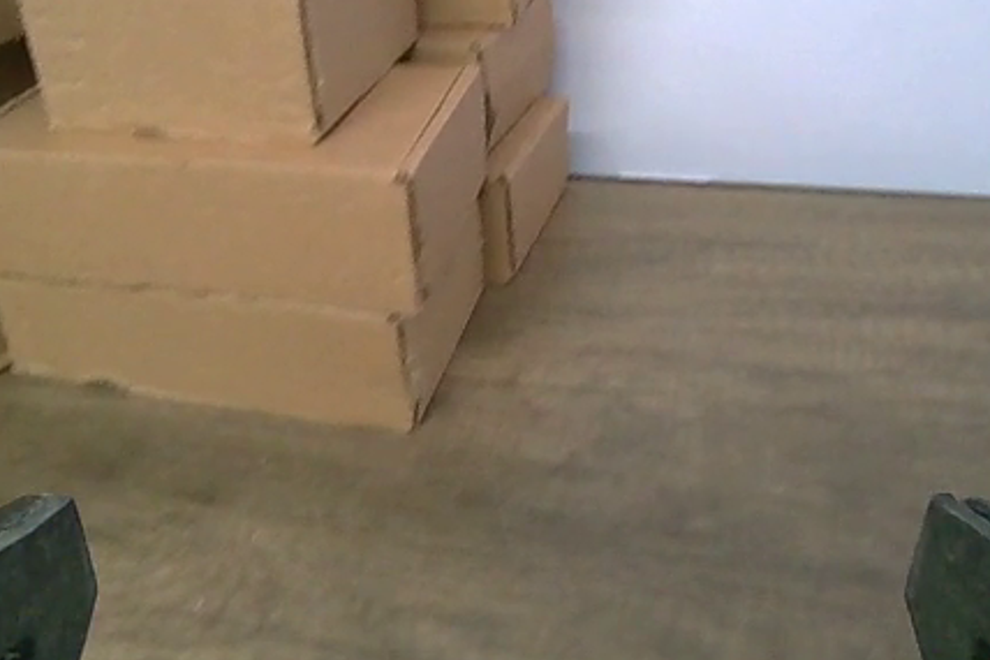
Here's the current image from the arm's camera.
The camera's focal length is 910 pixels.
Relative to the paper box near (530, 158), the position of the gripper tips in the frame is lower.
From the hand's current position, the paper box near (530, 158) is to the right.
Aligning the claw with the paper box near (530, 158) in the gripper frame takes 1.6 centimeters right and 7.7 centimeters down.
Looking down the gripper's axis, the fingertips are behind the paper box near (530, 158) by 32.0 centimeters.
